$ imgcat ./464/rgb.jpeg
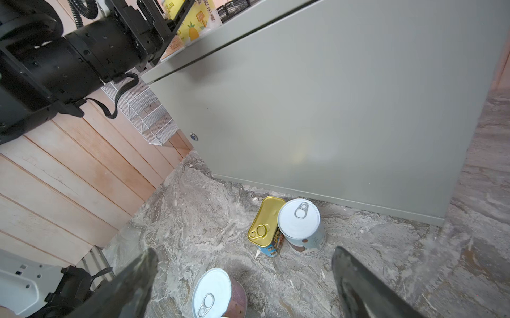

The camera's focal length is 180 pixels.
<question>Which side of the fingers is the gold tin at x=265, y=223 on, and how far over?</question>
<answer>Right by 1.9 inches.</answer>
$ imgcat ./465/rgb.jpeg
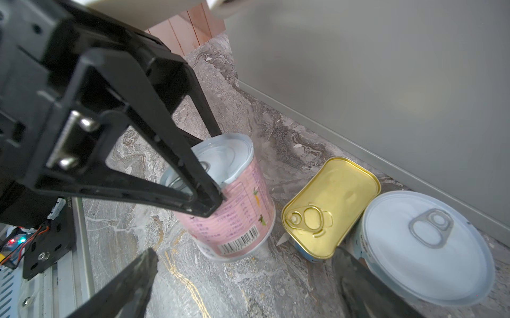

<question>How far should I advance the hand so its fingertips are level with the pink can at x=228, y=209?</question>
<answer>0.8 inches.</answer>
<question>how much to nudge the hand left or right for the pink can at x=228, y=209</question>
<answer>Left by 0.3 inches.</answer>
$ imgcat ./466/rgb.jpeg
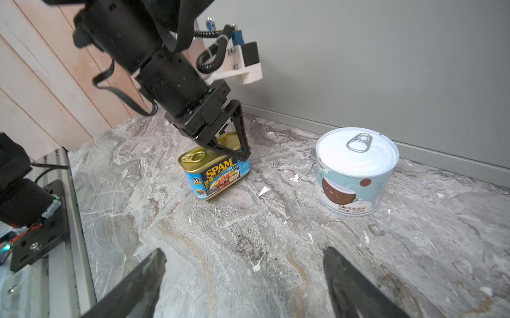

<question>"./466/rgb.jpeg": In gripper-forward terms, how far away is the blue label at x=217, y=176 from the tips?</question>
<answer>5.6 inches.</answer>
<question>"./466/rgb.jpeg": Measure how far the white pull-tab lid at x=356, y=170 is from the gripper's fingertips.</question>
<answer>5.5 inches.</answer>
